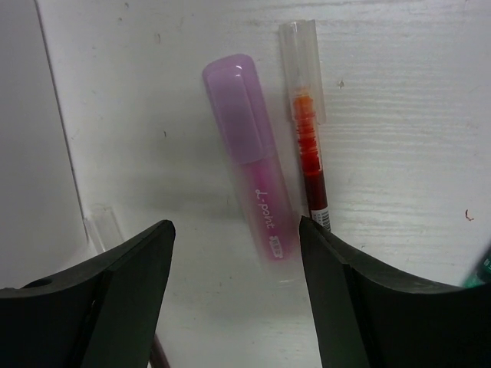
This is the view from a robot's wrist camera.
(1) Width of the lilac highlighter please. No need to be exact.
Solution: 23 millimetres.
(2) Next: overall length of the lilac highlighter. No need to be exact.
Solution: 108 millimetres.
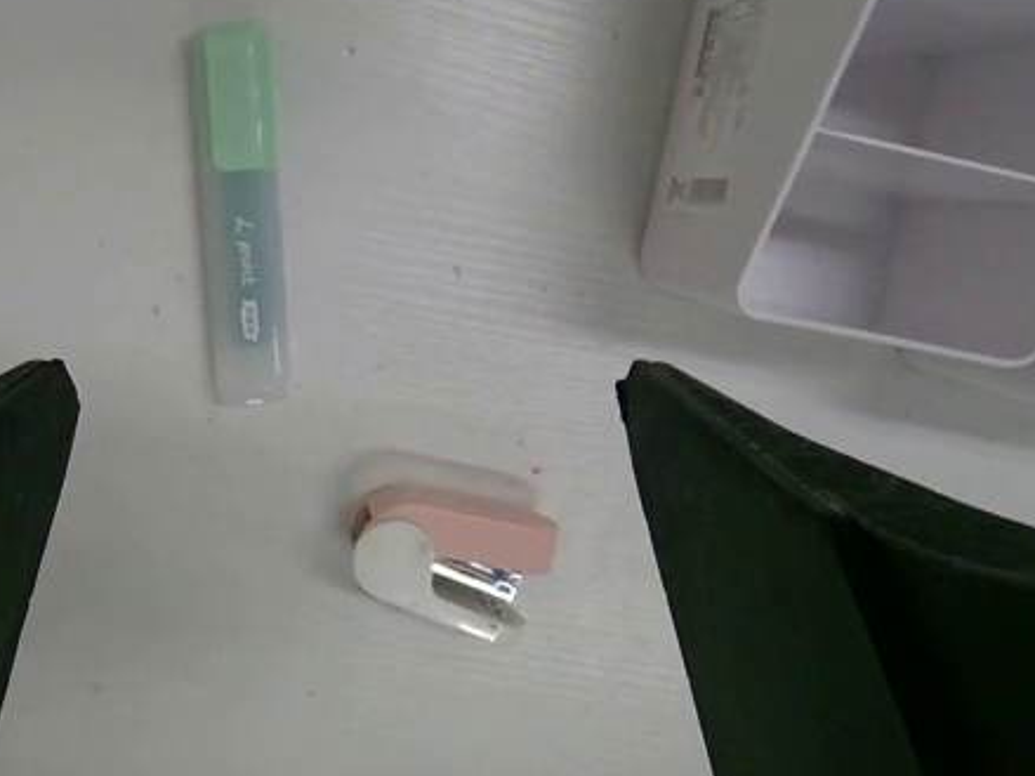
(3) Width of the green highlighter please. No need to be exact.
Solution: 24 millimetres.
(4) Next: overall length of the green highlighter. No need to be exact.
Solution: 119 millimetres.
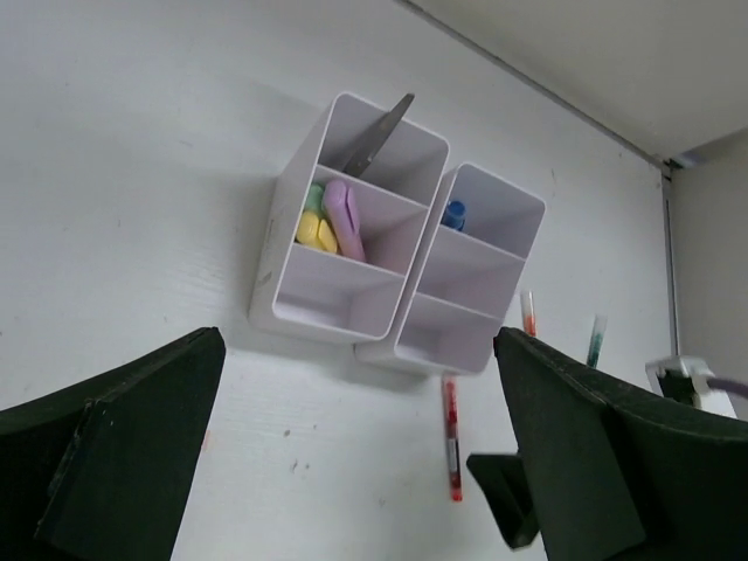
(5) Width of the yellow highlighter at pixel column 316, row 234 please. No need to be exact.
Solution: 20 millimetres.
